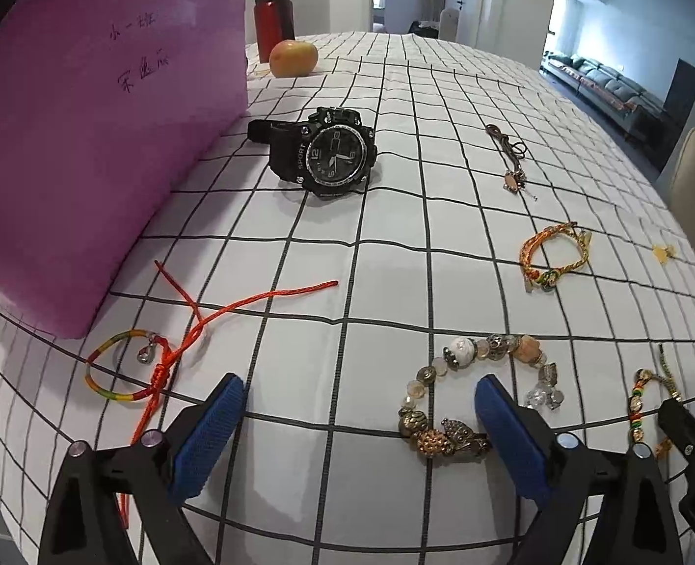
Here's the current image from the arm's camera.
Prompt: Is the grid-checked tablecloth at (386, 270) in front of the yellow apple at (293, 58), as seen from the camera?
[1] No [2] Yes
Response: 2

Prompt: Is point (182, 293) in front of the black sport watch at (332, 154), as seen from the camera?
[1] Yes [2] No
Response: 1

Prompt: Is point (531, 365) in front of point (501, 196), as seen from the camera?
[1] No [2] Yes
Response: 2

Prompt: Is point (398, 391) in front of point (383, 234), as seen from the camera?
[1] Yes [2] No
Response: 1

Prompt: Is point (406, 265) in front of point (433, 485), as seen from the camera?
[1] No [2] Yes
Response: 1

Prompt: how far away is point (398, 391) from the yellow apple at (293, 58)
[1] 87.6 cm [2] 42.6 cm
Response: 2

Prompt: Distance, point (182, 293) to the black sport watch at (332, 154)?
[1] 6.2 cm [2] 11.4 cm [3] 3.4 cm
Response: 2

